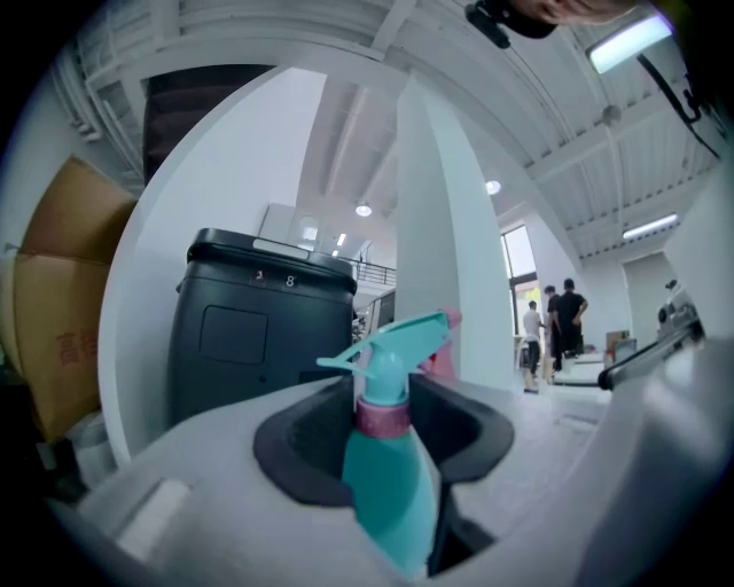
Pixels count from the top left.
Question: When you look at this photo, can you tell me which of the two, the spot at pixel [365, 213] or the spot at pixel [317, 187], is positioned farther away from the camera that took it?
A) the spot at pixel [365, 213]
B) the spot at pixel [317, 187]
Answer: A

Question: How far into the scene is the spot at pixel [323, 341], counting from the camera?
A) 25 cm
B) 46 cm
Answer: B

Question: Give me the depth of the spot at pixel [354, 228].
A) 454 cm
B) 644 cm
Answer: B

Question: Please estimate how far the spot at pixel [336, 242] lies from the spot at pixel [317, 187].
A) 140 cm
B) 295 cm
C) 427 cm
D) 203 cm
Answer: D

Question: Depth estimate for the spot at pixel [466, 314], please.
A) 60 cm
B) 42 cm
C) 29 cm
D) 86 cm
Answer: C

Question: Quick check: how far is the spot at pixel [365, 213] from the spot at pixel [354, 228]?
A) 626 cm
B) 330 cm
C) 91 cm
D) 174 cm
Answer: C

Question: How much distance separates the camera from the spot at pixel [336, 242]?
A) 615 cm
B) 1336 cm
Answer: A

